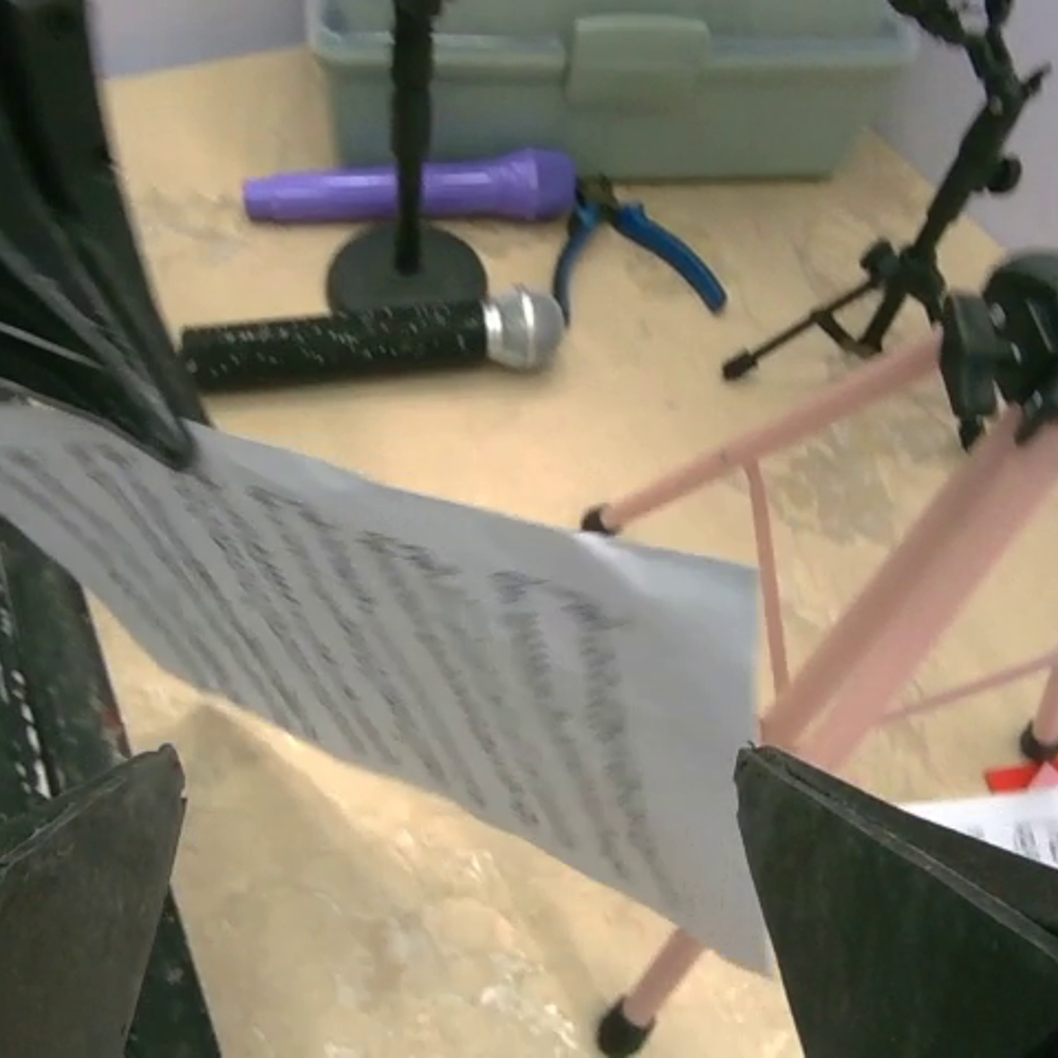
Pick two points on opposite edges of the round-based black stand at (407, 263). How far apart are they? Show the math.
True size ≈ 10.1 cm
Endpoints: (329, 270), (478, 258)
Size in pixels = √((478 - 329)² + (270 - 258)²) = 149 px
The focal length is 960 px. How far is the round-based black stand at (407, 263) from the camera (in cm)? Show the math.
Depth = focal length · true size / size in pixels = 960 · 10.1 / 149 = 65.1 cm
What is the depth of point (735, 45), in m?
0.642
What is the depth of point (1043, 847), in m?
0.462
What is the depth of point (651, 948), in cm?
42.9
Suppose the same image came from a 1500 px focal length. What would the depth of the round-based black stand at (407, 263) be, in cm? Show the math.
Depth = focal length · true size / size in pixels = 1500 · 10.1 / 149 = 101.7 cm
